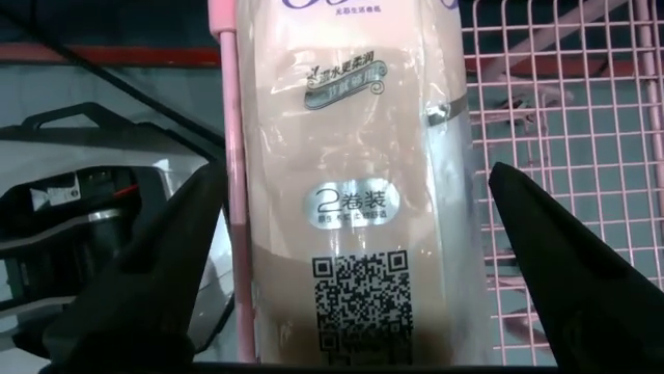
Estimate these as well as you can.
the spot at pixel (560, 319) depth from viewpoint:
7.9 centimetres
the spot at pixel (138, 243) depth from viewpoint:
8.5 centimetres
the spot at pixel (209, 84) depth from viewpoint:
77.4 centimetres
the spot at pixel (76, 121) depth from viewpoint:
66.1 centimetres
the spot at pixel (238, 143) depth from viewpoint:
13.8 centimetres
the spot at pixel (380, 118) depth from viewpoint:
9.2 centimetres
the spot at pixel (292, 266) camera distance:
9.9 centimetres
